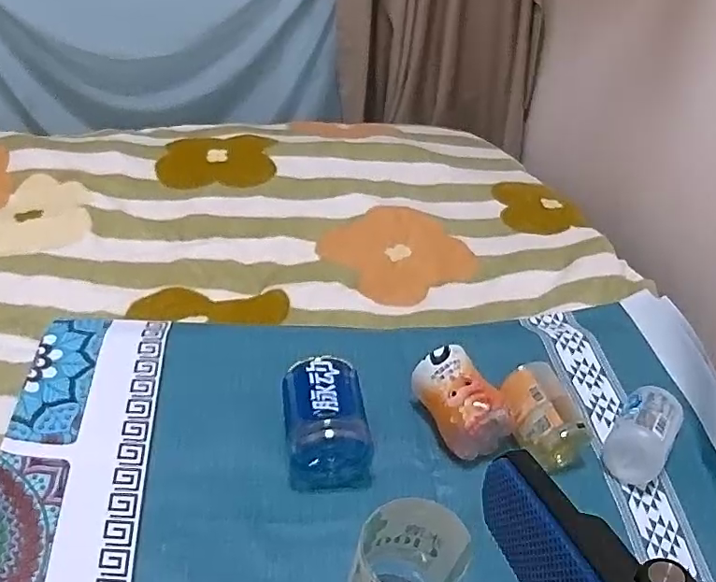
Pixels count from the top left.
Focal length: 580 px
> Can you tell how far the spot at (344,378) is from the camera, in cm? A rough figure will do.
Estimated at 45 cm.
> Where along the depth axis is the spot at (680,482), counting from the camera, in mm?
Estimated at 464 mm.
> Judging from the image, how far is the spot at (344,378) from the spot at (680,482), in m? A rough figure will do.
Roughly 0.34 m in a straight line.
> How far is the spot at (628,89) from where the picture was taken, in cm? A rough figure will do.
I'd estimate 118 cm.
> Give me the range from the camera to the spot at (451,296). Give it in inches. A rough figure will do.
38 in from the camera.
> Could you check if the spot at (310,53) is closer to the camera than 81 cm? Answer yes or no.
no
